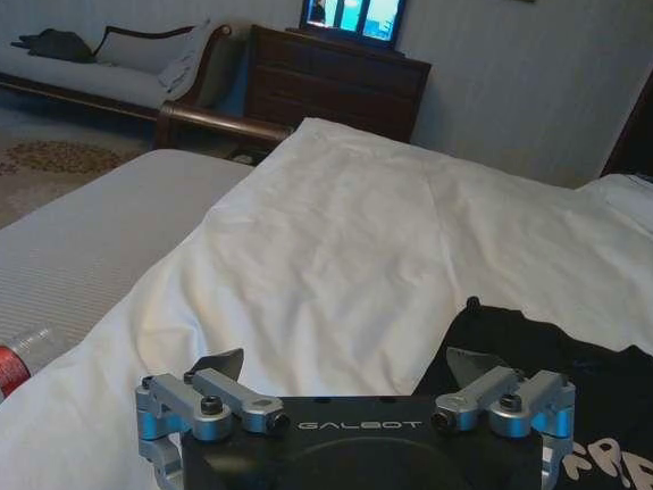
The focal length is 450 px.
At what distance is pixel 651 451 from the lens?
438mm

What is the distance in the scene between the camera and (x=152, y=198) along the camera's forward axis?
1.155 meters

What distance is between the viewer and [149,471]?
0.319m

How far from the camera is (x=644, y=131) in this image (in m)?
3.104

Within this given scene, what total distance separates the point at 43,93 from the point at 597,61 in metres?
3.700

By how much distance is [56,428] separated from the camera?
0.310 meters

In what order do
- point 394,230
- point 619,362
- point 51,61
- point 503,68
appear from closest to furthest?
point 619,362, point 394,230, point 51,61, point 503,68

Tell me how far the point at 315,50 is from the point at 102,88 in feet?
4.386

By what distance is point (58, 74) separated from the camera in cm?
277.5

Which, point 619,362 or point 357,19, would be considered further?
point 357,19

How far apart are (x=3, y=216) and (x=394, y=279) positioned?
5.988 ft

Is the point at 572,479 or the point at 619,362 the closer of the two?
the point at 572,479

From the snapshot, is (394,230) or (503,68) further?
(503,68)

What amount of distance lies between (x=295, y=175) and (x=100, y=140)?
236.9 centimetres

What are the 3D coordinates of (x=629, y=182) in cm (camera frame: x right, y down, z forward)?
(104.8, -21.5, 155.0)

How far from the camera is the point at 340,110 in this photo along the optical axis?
2.933 metres

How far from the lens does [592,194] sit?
63.58 inches

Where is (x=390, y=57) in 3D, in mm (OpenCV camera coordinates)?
(392, -1155, 2784)

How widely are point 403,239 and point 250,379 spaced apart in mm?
442

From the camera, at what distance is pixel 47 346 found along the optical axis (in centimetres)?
54.1

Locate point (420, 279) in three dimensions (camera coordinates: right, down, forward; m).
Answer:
(0.138, 0.051, 0.658)

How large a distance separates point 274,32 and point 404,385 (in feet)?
9.131

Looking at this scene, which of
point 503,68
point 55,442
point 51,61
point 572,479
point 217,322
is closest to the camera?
point 55,442
